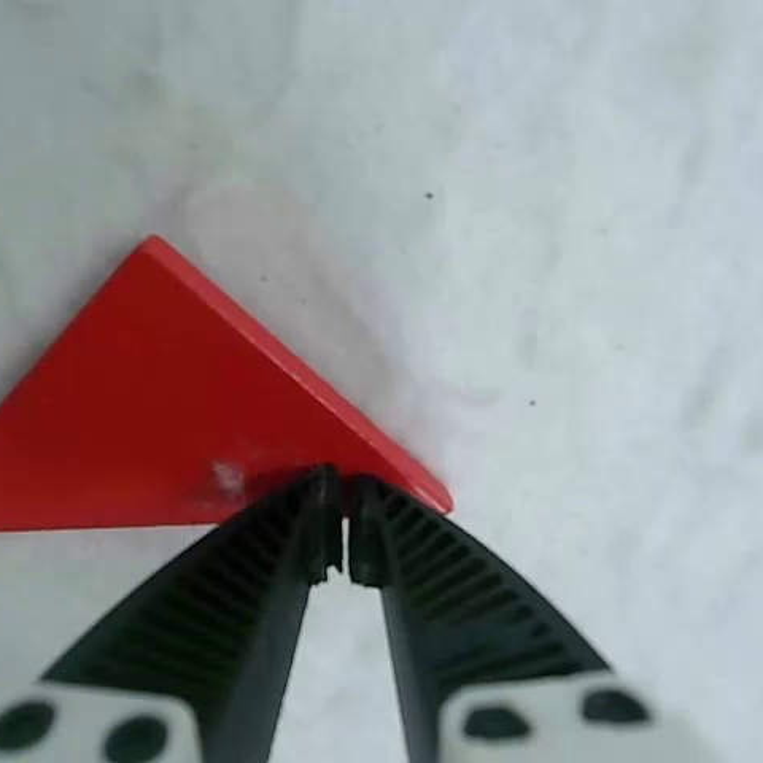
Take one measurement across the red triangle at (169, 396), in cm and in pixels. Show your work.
Physical size ≈ 5.0 cm
Edge pixels: (162, 240), (175, 526)
Apparent size = √((175 − 162)² + (526 − 240)²) = 286 px
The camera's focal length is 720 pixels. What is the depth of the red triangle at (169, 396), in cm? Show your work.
Depth = focal length × physical size / apparent size = 720 × 5.0 / 286 = 12.6 cm
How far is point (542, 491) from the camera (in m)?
0.133
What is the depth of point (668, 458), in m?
0.131
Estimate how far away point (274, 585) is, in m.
0.096
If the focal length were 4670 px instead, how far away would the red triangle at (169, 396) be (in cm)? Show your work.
Depth = focal length × physical size / apparent size = 4670 × 5.0 / 286 = 81.6 cm
